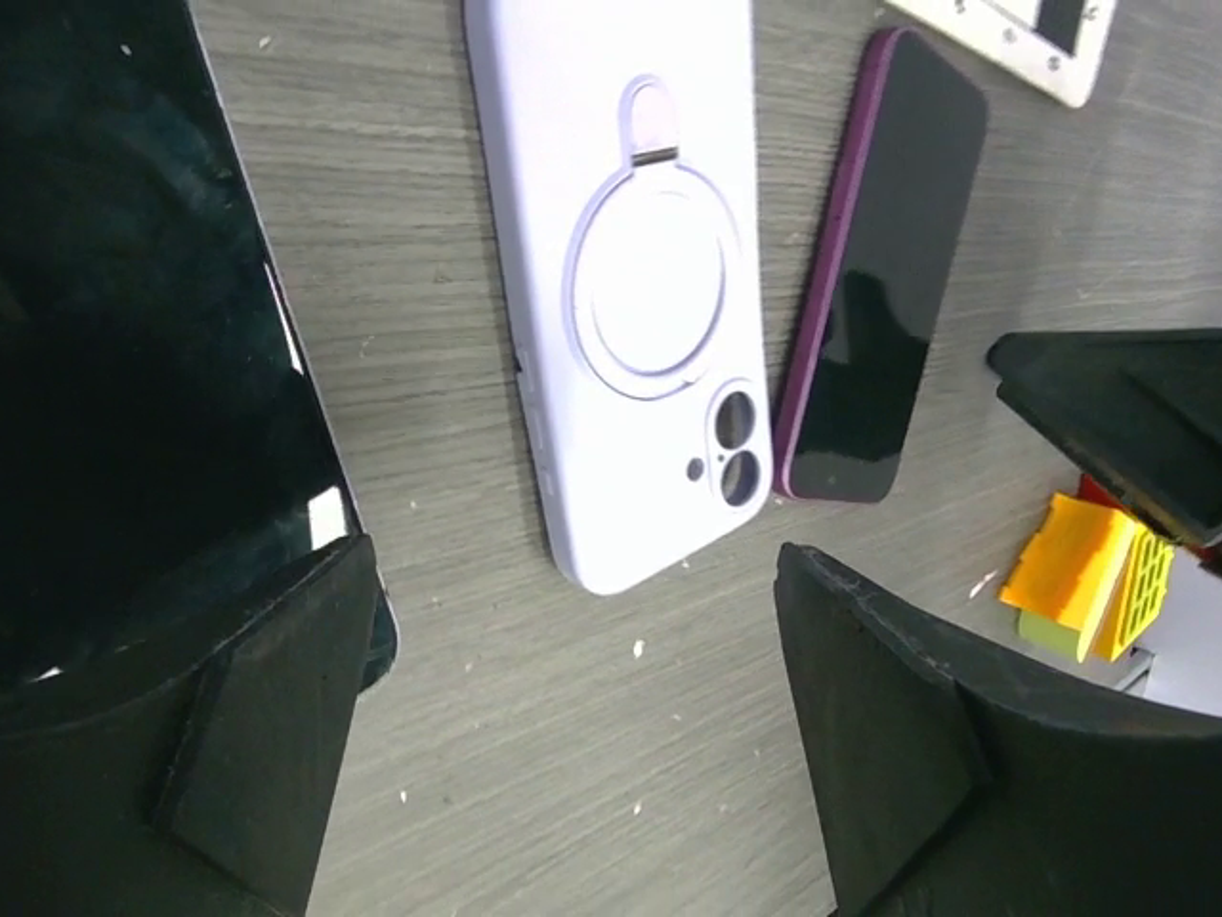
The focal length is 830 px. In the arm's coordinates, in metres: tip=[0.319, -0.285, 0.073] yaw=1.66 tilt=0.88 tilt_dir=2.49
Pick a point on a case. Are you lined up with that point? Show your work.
Case: at (638, 287)
Going straight down, the gripper lands at: (423, 492)
Offset right in the image ≈ 0.051 m
Offset up in the image ≈ 0.045 m
Image right, in the arm's axes = (cos(yaw), sin(yaw)) = (cos(1.66), sin(1.66)) = (-0.089, 0.996)
Image up, in the arm's axes = (-sin(yaw), cos(yaw)) = (-0.996, -0.089)
Move = offset right × image right + offset up × image up = 0.051 × (-0.089, 0.996) + 0.045 × (-0.996, -0.089) = (-0.049, 0.047) m
New position = tip + move = (0.319, -0.285) + (-0.049, 0.047) = (0.270, -0.238) m
Length of the move = √((-0.049)² + 0.047²) = 0.068 m
Lined up (within 0.02 m)? 0.068 ≥ 0.02, so no
